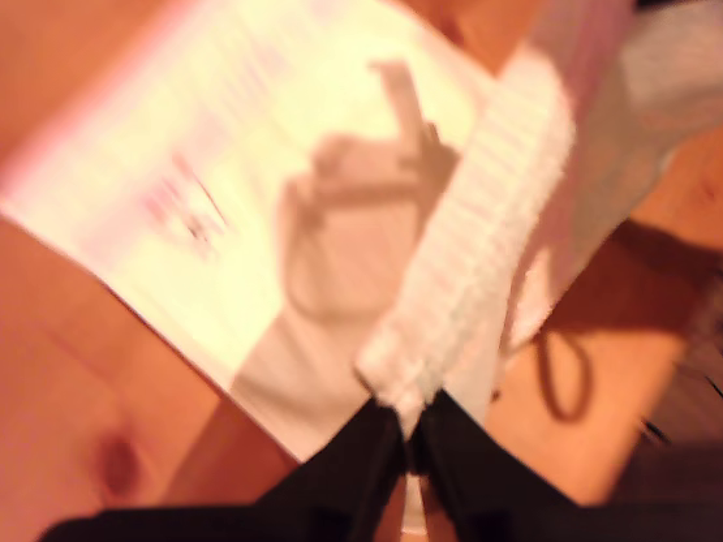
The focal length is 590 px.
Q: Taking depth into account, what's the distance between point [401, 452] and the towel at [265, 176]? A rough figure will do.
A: 22 cm
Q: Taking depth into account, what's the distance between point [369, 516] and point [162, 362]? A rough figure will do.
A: 22 cm
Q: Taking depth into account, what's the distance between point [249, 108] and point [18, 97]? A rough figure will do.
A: 11 cm
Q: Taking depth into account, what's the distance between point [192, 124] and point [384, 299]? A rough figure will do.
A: 13 cm
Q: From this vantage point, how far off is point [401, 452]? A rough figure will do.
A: 11 cm
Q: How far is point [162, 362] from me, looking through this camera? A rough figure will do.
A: 28 cm
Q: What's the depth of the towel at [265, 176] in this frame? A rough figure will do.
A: 31 cm
